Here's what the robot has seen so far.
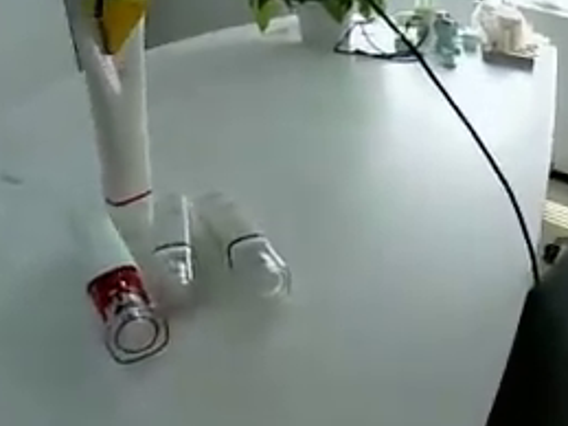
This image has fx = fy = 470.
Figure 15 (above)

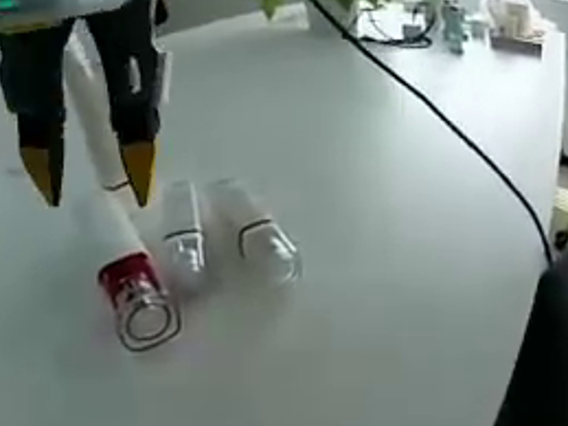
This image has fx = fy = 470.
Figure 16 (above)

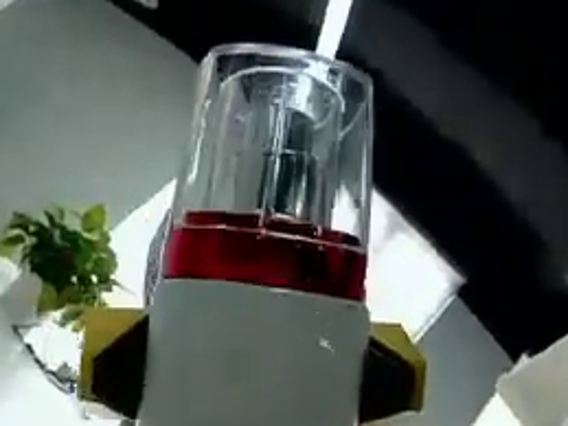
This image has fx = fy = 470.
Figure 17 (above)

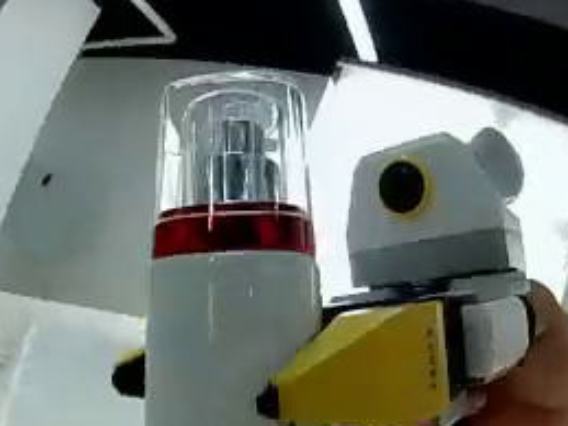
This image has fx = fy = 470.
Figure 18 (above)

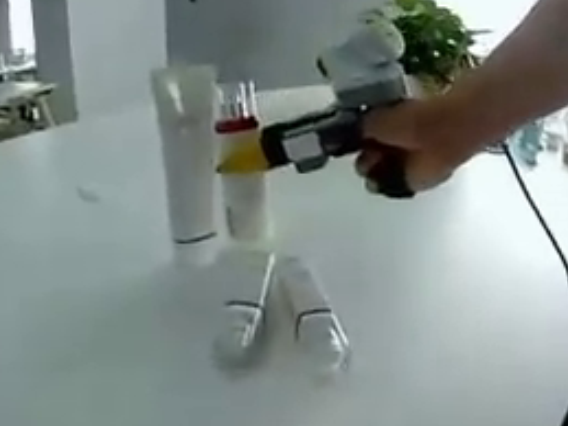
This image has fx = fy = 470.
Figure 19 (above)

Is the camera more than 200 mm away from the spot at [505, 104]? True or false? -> true
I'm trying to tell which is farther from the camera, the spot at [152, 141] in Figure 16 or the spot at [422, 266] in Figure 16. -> the spot at [422, 266] in Figure 16
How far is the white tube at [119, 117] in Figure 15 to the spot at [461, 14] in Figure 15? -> roughly 2326 mm
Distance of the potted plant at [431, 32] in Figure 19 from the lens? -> roughly 1068 mm
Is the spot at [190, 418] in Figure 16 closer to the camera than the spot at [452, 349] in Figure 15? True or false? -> true
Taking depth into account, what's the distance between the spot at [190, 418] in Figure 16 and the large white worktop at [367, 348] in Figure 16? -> roughly 104 mm
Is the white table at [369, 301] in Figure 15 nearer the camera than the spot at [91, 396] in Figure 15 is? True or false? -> false
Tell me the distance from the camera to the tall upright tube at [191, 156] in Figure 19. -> roughly 388 mm
